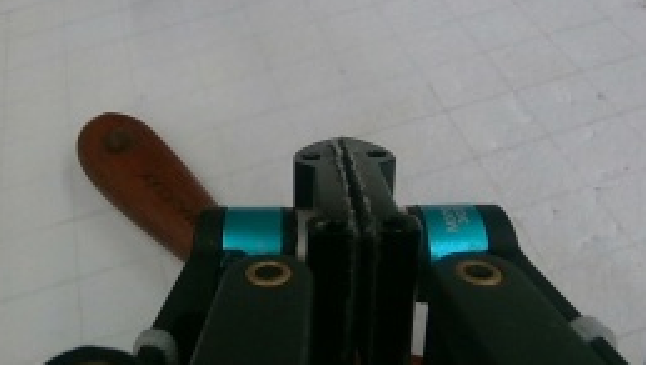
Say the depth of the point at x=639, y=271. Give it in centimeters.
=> Close to 14.1 centimeters.
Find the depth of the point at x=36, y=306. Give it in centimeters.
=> 14.3 centimeters from the camera.
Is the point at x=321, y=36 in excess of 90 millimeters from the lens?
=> Yes.
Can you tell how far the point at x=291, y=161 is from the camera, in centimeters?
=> The camera is 16.7 centimeters from the point at x=291, y=161.
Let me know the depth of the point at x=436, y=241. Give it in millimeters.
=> Looks like 80 millimeters.
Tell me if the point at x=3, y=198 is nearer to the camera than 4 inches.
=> No.
